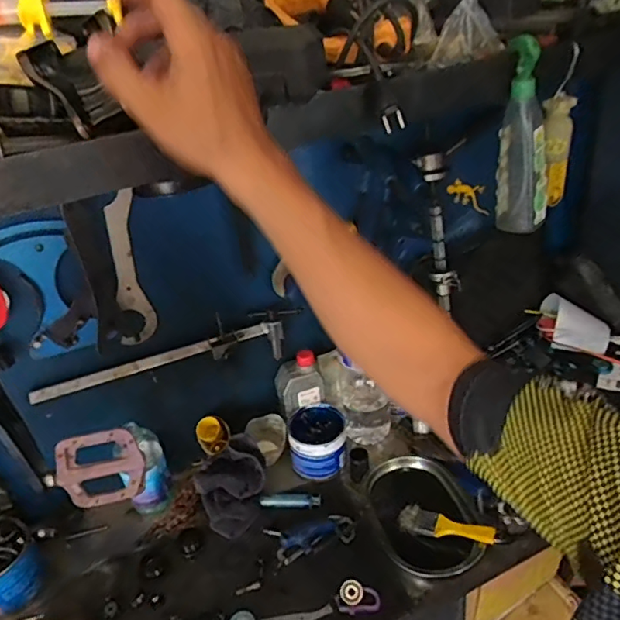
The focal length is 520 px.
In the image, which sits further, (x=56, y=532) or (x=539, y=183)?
(x=56, y=532)

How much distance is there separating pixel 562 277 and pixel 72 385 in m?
0.936

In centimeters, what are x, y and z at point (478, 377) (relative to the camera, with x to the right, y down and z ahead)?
(12.5, 5.0, 38.4)

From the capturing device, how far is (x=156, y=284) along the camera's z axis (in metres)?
0.789

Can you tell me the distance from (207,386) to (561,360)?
0.675m

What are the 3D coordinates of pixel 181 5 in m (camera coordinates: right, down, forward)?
(-0.084, -0.198, 0.336)

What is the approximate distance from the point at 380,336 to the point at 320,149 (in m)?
0.432

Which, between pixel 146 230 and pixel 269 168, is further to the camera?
pixel 146 230

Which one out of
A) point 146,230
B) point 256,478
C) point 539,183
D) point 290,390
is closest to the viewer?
point 539,183

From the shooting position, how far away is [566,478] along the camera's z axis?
0.966ft

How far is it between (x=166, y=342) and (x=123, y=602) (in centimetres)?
38.0

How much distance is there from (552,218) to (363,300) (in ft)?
2.946

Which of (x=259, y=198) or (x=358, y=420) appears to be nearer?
(x=259, y=198)

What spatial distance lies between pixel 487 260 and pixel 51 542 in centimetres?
92.4

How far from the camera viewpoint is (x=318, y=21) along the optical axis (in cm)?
60.7

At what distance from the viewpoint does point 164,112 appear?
341 millimetres

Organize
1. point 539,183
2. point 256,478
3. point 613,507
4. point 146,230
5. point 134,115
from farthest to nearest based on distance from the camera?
1. point 256,478
2. point 146,230
3. point 539,183
4. point 134,115
5. point 613,507

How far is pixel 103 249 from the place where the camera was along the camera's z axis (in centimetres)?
72.5

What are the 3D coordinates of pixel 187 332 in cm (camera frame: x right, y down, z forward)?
(-20.2, 3.8, 84.6)

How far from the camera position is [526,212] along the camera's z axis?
27.24 inches

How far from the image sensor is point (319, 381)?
0.920 metres

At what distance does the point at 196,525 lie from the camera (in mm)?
848

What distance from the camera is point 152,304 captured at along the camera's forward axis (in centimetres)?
79.7
